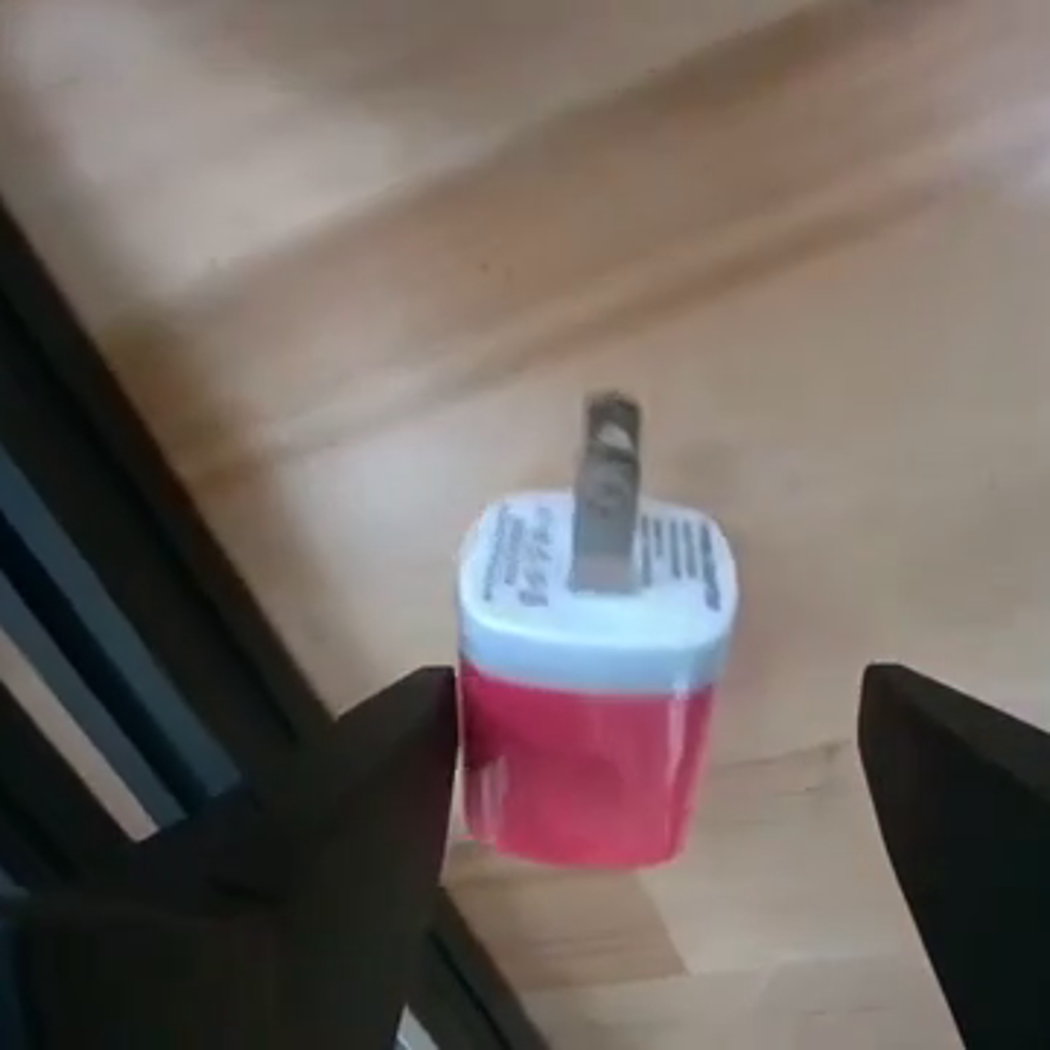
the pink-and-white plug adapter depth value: 0.105 m
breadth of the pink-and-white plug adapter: 0.029 m
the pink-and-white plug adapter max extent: 0.056 m
